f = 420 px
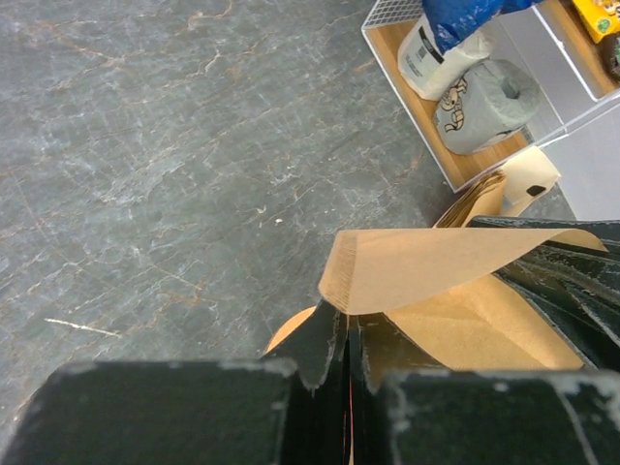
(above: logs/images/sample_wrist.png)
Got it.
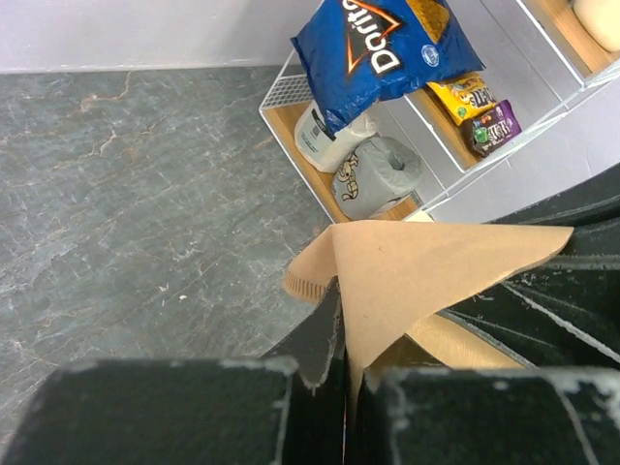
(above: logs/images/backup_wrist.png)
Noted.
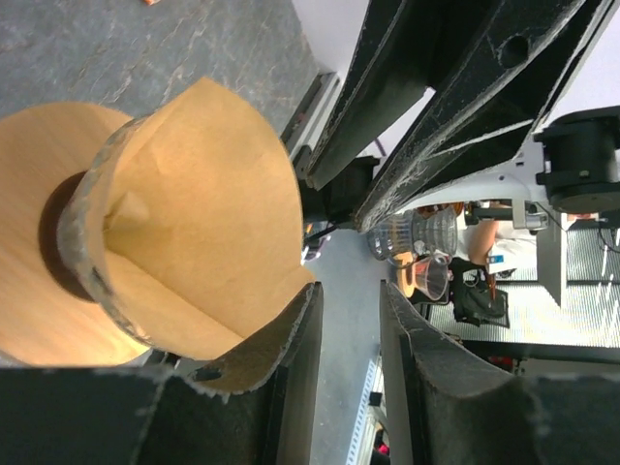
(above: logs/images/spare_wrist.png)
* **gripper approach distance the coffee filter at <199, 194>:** 6.2 cm.
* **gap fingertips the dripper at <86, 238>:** 8.2 cm.
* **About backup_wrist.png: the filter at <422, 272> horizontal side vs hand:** Right.
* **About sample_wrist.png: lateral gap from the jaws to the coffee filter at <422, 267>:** Right 2.2 cm.
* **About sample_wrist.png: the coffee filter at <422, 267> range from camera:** 12.7 cm.
